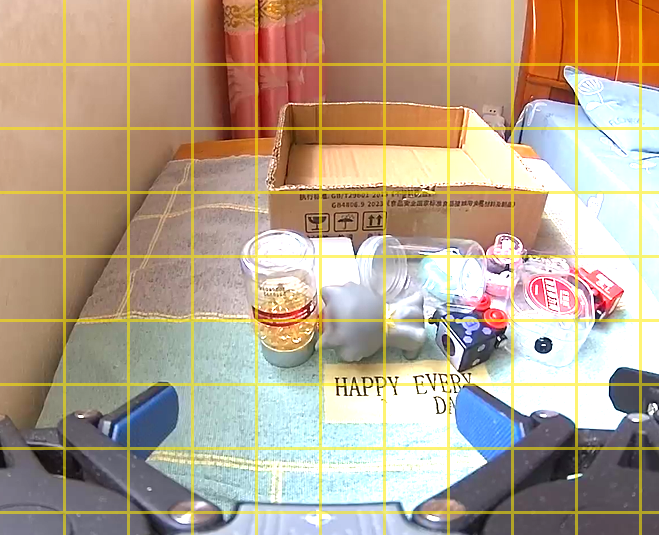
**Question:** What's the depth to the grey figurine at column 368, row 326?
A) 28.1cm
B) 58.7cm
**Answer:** A

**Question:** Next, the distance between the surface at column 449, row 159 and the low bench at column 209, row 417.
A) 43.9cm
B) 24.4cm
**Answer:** A

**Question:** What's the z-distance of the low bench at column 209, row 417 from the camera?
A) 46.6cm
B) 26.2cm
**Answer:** B

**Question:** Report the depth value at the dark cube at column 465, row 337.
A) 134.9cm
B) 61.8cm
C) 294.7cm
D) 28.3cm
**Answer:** D

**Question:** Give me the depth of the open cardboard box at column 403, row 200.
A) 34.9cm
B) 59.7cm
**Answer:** A

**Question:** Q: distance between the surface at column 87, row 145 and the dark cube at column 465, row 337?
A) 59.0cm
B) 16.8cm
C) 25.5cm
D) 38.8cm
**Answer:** D

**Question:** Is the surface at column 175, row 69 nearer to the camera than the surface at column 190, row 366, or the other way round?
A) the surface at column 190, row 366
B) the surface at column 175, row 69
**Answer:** A

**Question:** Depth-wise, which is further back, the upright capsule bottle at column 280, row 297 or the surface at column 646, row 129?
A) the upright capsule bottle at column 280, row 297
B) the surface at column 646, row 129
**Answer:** B

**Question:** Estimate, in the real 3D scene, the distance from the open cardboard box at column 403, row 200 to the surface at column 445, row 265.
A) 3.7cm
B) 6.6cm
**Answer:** B

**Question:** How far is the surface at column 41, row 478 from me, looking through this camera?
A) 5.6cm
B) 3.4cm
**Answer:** A

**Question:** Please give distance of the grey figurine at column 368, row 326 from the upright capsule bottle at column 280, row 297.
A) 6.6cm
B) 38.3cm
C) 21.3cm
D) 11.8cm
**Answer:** A

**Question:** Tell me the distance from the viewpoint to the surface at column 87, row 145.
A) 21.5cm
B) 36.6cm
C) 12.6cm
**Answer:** B

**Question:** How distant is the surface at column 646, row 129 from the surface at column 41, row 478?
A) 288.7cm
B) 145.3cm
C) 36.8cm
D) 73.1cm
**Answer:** B

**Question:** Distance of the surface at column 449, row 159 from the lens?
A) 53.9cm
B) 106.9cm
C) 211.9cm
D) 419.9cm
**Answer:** A

